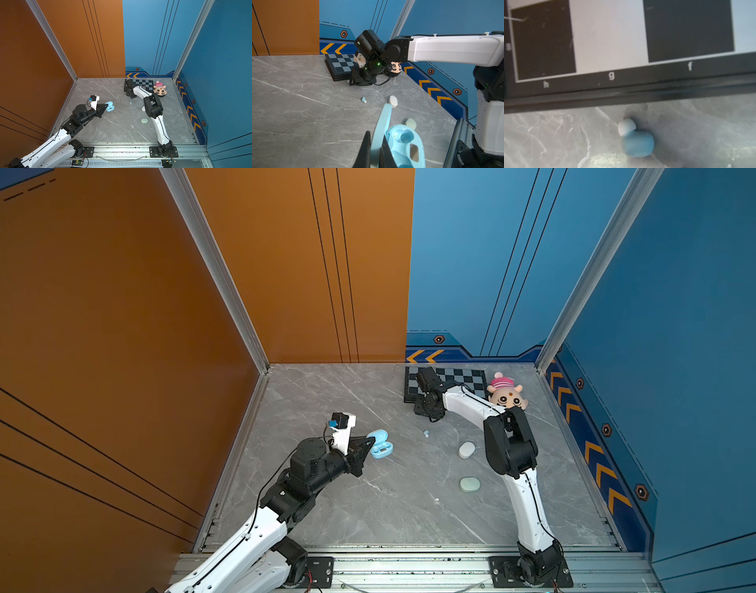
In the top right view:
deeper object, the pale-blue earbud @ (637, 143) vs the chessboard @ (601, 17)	pale-blue earbud
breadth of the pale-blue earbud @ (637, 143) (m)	0.020
